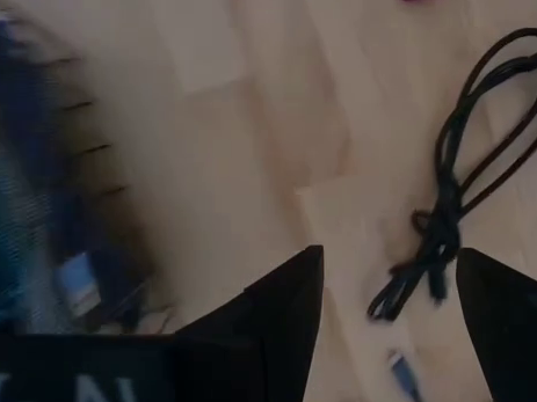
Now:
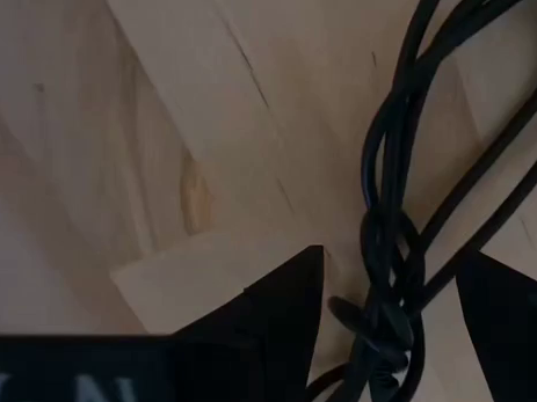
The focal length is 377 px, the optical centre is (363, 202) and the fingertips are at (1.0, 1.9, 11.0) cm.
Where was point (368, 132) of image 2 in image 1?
[441, 129]
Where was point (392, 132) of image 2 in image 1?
[453, 129]
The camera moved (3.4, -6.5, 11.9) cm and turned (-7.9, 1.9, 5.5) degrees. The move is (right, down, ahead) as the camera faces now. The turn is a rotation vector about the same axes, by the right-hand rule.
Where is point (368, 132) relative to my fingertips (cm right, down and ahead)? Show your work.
Same point in image 1: (441, 129)
Lens distortion: small
With the camera's turn undone = (441, 129) rotated by (7.9, -1.9, -5.5) degrees = (421, 67)
Disparity in y = 67 − 132 = -65 px
Pixels from centre = 67 − 202 = -135 px
Depth = (focal length × move down − pixels from centre × move ahead) / disparity = (377 × (-6.5) − (-135) × 11.9) / (-65) = (-2450.5 − (-1606.5)) / (-65) = -844 / (-65) = 13.0 cm
Right of the camera = (x − centre x) × depth / focal length = (368 − 363) × 13.0 / 377 = 0.2 cm
Down from the camera = (y − centre y) × depth / focal length = (132 − 202) × 13.0 / 377 = -2.4 cm
Offset = (right, down, depth) − fingertips = (0.2, -2.4, 13.0) − (1.0, 1.9, 11.0) = (-0.8, -4.3, 2.0) cm
Between the fingers? no
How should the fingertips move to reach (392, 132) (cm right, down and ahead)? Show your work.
Same point in image 1: (453, 129)
Lens distortion: small
With the camera's turn undone = (453, 129) rotated by (7.9, -1.9, -5.5) degrees = (433, 66)
Disparity in y = 66 − 132 = -66 px
Pixels from centre = 66 − 202 = -136 px
Depth = (focal length × move down − pixels from centre × move ahead) / disparity = (377 × (-6.5) − (-136) × 11.9) / (-66) = (-2450.5 − (-1618.4)) / (-66) = -832.1 / (-66) = 12.6 cm
Right of the camera = (x − centre x) × depth / focal length = (392 − 363) × 12.6 / 377 = 1.0 cm
Down from the camera = (y − centre y) × depth / focal length = (132 − 202) × 12.6 / 377 = -2.3 cm
Offset = (right, down, depth) − fingertips = (1.0, -2.3, 12.6) − (1.0, 1.9, 11.0) = (0.0, -4.2, 1.6) cm
Between the fingers? no
